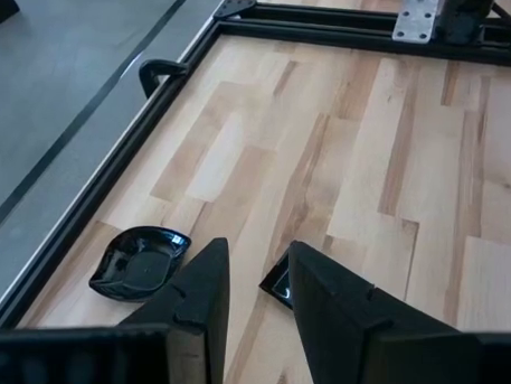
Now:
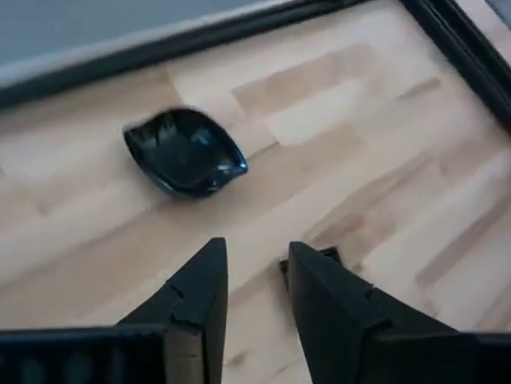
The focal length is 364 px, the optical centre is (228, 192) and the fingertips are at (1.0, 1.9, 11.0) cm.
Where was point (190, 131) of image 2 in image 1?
[135, 246]
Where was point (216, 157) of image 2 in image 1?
[163, 250]
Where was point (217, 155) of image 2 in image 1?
[160, 249]
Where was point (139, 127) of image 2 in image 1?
[95, 272]
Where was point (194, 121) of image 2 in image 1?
[129, 238]
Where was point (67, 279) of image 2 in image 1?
out of view
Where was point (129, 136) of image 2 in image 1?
[93, 284]
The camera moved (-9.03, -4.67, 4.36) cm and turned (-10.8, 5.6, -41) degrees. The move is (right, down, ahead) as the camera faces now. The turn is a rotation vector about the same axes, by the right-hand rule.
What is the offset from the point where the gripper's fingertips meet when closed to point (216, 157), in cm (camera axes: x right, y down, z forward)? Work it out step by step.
Match in image 1: (163, 250)
Lens distortion: small
Corrected for the turn = (163, 250) rotated by (10.8, -5.6, 41) degrees = (129, 117)
Disparity in x = 129 - 216 = -87 px
Pixels from centre = 129 - 228 = -99 px
Depth = (focal length × move right - pixels from centre × move ahead) / disparity = (364 × (-9.03) - (-99) × 4.36) / (-87) = (-3286.92 - (-431.64)) / (-87) = -2855.28 / (-87) = 32.8 cm
Right of the camera = (x - centre x) × depth / focal length = (216 - 228) × 32.8 / 364 = -1.1 cm
Down from the camera = (y - centre y) × depth / focal length = (157 - 192) × 32.8 / 364 = -3.2 cm
From the fingertips = (right, down, depth) - fingertips = (-1.1, -3.2, 32.8) - (1.0, 1.9, 11.0) = (-2.1, -5.1, 21.8) cm
Would the fingertips close on that exact spot? no
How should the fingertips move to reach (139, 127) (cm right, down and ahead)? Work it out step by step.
Match in image 1: (95, 272)
Lens distortion: small
Corrected for the turn = (95, 272) rotated by (10.8, -5.6, 41) degrees = (58, 86)
Disparity in x = 58 - 139 = -81 px
Pixels from centre = 58 - 228 = -170 px
Depth = (focal length × move right - pixels from centre × move ahead) / disparity = (364 × (-9.03) - (-170) × 4.36) / (-81) = (-3286.92 - (-741.2)) / (-81) = -2545.72 / (-81) = 31.4 cm
Right of the camera = (x - centre x) × depth / focal length = (139 - 228) × 31.4 / 364 = -7.7 cm
Down from the camera = (y - centre y) × depth / focal length = (127 - 192) × 31.4 / 364 = -5.6 cm
From the fingertips = (right, down, depth) - fingertips = (-7.7, -5.6, 31.4) - (1.0, 1.9, 11.0) = (-8.7, -7.5, 20.4) cm
Would the fingertips close on that exact spot? no
